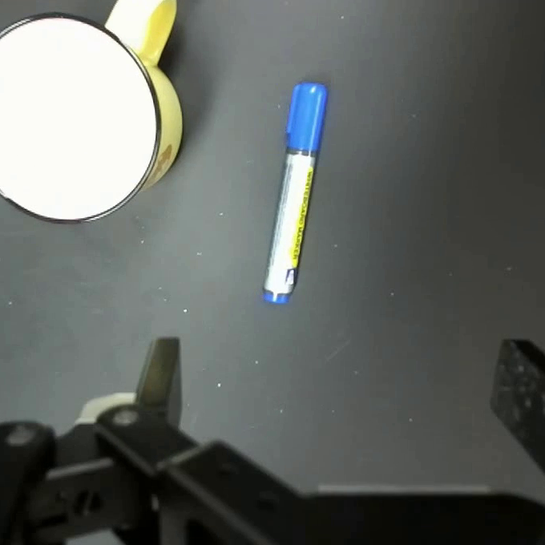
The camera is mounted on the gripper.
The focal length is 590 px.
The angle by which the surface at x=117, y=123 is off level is 1°.
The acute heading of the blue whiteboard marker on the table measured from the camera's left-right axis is 82°.
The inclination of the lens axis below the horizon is 76°.
